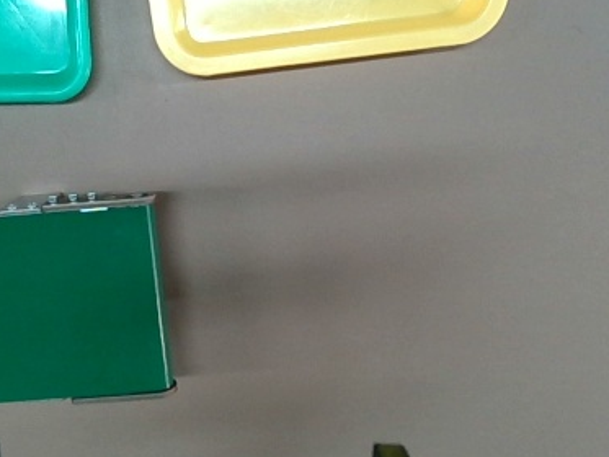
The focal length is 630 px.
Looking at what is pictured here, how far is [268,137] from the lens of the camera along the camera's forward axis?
0.52m

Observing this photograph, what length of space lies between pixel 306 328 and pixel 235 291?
7.1 centimetres

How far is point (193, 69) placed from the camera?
0.47 meters

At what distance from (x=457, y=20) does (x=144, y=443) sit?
17.75 inches

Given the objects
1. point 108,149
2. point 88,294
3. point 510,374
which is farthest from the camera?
point 510,374

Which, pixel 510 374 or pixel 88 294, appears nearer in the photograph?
pixel 88 294

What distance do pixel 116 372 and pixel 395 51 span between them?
328mm

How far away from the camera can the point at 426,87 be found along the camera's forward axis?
52.0 cm

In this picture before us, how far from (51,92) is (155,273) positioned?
0.526ft

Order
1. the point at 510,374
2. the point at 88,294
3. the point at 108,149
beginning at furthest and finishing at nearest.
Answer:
the point at 510,374 → the point at 108,149 → the point at 88,294

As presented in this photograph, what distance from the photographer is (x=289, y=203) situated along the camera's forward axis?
531 millimetres

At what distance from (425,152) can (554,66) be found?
4.77 inches

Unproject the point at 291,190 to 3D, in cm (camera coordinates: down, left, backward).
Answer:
(-3.2, 1.2, -52.8)

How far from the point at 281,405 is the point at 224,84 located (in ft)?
0.95

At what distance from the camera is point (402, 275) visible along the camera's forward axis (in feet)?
1.83

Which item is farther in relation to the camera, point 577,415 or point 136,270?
point 577,415

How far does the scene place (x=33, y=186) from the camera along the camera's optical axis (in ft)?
1.65

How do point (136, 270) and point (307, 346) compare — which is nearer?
point (136, 270)

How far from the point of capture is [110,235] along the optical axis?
17.85 inches

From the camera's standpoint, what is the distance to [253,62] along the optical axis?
1.573 feet

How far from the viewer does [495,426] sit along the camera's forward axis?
607 millimetres

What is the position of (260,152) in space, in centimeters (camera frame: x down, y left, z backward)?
(-6.2, 3.7, -51.7)

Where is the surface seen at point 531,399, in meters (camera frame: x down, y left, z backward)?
(0.157, -0.206, -0.604)
